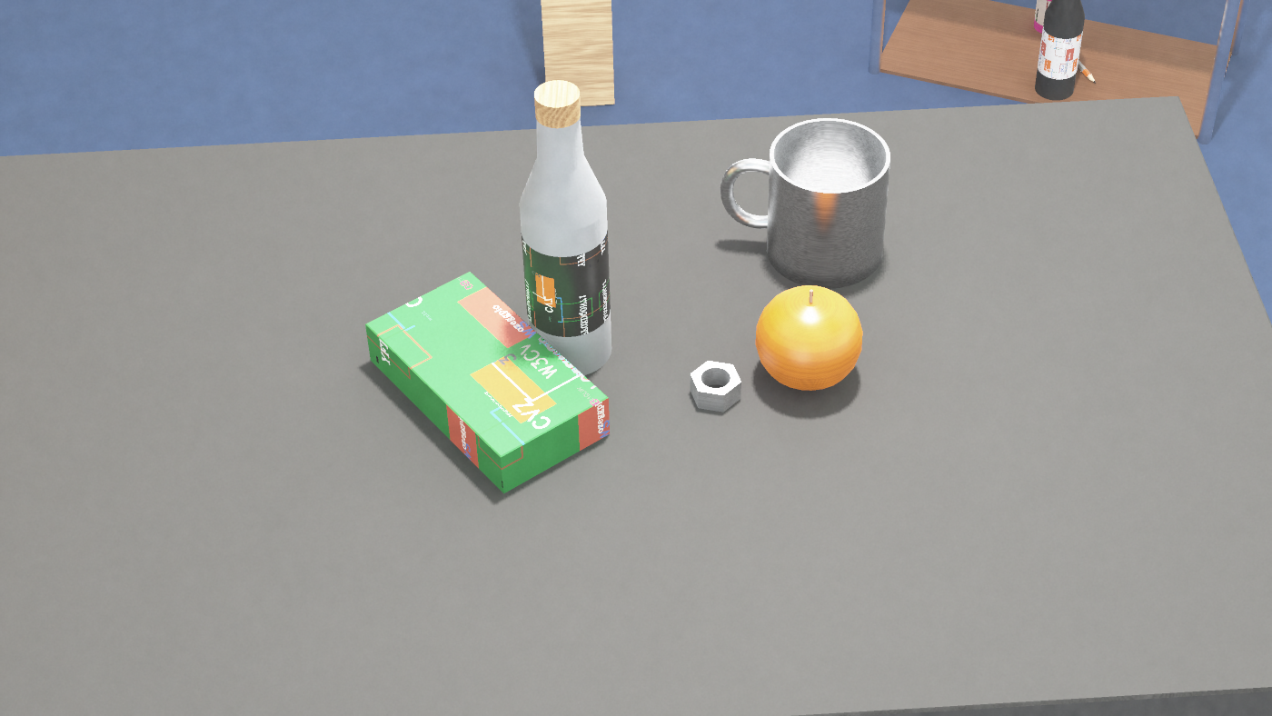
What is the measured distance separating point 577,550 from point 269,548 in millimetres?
206

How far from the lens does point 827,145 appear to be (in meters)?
1.609

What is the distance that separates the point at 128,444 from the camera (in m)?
1.490

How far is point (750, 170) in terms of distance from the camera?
5.180 ft

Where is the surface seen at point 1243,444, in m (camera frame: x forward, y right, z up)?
(1.470, 0.421, -0.060)

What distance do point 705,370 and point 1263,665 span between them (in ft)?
1.408

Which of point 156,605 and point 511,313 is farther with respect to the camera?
point 511,313

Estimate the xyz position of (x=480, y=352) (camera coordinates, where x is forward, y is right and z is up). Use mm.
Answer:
(1497, -110, 4)

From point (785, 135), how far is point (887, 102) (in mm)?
1751

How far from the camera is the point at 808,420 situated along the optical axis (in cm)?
149.5

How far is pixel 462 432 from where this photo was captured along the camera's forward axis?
1461 mm

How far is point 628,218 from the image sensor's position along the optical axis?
1.658 meters

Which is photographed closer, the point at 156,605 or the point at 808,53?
the point at 156,605

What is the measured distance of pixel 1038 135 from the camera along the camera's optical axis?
172.4cm

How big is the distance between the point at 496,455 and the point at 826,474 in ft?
0.745

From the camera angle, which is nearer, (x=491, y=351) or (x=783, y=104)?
(x=491, y=351)

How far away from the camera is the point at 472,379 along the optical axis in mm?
1478

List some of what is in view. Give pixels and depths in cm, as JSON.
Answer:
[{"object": "bottle", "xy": [566, 236], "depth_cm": 143.9}, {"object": "mug", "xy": [817, 219], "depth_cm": 155.0}]
